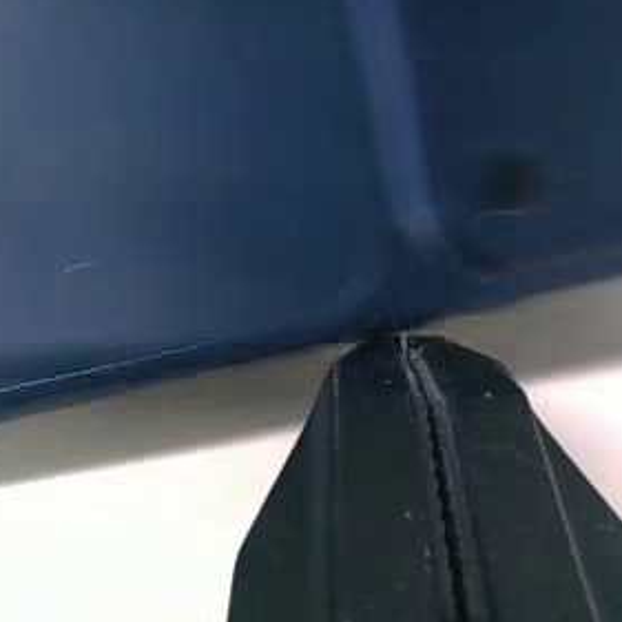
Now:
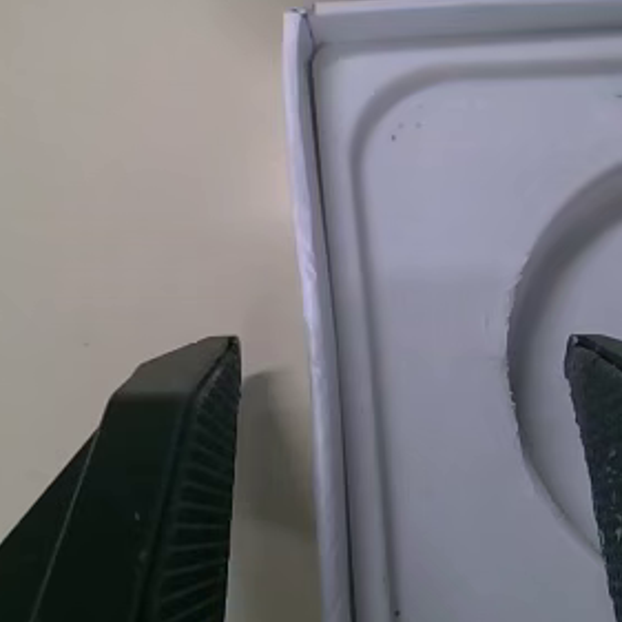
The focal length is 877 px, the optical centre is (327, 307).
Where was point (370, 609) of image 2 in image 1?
out of view
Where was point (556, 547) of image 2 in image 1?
out of view
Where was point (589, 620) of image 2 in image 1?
out of view
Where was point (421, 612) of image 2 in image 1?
out of view
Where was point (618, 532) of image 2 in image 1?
on the gripper
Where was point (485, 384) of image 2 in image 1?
out of view
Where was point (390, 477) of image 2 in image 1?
out of view
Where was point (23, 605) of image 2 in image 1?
on the gripper
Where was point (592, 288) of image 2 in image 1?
out of view
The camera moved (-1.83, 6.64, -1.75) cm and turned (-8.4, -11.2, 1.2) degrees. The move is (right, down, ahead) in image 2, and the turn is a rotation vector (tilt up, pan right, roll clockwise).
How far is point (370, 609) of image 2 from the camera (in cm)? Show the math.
In image 1: out of view, so can't triangulate
Estimated depth ~ 9.5 cm
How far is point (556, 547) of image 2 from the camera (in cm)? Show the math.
In image 1: out of view, so can't triangulate
Estimated depth ~ 9.7 cm
